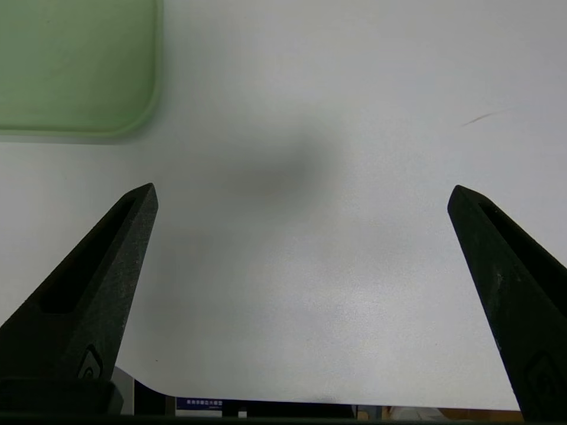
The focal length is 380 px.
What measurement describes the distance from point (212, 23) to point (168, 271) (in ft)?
0.52

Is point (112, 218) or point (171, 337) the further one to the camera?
point (171, 337)

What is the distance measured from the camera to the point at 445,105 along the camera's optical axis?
0.24 metres

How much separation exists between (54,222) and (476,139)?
0.28m

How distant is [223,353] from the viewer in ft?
0.82

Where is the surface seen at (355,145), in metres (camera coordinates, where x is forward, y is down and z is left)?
(0.244, -0.042, -0.045)

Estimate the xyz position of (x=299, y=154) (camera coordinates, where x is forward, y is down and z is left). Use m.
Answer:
(0.243, -0.036, -0.010)

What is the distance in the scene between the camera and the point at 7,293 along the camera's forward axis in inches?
9.62

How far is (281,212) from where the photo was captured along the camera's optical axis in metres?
0.24

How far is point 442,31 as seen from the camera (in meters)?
0.24

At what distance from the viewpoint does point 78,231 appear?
24.3 cm

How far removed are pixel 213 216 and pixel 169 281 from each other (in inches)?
2.02

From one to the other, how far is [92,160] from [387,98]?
19.1 cm

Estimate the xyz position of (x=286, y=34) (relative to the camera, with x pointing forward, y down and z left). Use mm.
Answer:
(239, -111, -1)

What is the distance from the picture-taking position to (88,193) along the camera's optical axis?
0.793ft

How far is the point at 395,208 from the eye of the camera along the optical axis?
0.808 ft

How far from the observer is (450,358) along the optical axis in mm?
252

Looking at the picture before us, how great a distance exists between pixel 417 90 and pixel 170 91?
0.507 ft

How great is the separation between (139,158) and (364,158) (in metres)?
0.14

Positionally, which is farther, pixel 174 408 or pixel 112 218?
pixel 174 408

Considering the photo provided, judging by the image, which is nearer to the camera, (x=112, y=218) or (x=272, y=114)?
(x=112, y=218)
